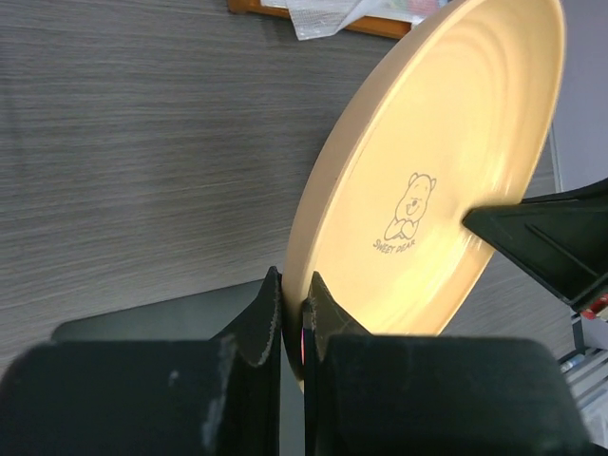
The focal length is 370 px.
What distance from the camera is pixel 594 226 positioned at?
0.216 meters

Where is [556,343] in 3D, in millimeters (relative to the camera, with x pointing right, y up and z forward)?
(407, -183, 597)

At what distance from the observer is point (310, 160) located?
0.387 meters

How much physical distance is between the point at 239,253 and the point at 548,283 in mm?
243

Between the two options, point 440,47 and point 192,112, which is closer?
point 440,47

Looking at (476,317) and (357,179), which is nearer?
(357,179)

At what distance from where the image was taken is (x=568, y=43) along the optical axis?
0.626 meters

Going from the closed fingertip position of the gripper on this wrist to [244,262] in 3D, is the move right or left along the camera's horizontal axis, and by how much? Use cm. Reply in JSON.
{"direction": "left", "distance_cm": 5.3}

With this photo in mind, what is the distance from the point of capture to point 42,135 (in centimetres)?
27.7

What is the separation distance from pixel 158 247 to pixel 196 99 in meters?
0.136

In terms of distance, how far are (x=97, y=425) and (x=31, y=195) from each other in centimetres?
30.9

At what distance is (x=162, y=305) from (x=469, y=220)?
0.815 ft

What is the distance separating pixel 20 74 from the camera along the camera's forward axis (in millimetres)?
271

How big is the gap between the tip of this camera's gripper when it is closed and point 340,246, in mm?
24

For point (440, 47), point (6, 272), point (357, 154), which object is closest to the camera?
point (357, 154)

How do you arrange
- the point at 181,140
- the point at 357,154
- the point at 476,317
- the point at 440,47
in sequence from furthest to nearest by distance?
the point at 476,317 > the point at 181,140 > the point at 440,47 > the point at 357,154

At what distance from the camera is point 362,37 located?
1.388 feet

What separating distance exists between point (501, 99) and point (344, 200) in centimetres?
10.9

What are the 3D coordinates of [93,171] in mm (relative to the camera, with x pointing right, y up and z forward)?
(-167, 46, 293)

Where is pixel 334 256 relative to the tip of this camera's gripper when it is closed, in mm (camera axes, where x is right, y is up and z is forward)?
(16, 7, 10)

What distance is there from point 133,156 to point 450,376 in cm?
32.3

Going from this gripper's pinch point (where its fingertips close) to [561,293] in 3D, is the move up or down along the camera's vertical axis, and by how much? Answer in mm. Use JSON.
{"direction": "down", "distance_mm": 21}

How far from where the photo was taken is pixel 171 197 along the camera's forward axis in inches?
12.61

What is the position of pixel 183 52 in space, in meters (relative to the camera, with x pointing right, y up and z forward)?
(-0.107, 0.157, 0.328)

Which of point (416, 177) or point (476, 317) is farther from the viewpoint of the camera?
point (476, 317)

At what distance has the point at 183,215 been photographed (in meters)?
0.325

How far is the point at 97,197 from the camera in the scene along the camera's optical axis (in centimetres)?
29.3
